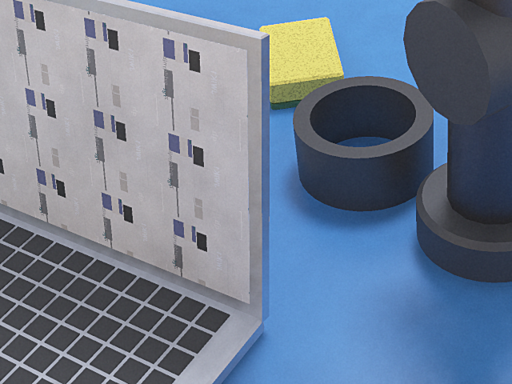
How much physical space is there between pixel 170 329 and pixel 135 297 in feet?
0.129

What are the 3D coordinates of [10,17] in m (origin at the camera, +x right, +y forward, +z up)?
(-0.155, 0.604, 0.110)

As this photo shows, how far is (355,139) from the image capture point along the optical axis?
2.438ft

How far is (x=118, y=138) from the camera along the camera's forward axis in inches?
23.39

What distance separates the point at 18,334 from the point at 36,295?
0.107 ft

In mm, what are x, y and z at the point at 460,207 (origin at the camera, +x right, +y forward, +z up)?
(130, 608, -10)

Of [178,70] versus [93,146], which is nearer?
[178,70]

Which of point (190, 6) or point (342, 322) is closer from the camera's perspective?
point (342, 322)

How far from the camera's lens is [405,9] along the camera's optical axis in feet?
2.910

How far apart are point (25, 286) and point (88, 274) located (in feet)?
0.140

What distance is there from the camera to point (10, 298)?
632mm

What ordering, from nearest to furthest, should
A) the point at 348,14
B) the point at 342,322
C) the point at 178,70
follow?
the point at 178,70 < the point at 342,322 < the point at 348,14

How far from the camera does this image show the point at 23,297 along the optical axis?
631 mm

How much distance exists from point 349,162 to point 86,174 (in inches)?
6.95

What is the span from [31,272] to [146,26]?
0.204 metres

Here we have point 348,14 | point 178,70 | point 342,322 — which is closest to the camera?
point 178,70

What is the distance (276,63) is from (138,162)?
0.770ft

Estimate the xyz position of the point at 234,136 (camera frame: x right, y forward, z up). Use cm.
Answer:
(-1.2, 53.8, 3.1)

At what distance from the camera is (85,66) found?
22.98 inches

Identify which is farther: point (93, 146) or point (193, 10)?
point (193, 10)

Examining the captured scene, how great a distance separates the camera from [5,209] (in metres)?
0.698

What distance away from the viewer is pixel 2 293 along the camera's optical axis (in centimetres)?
63.7

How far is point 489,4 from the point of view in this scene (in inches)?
19.89
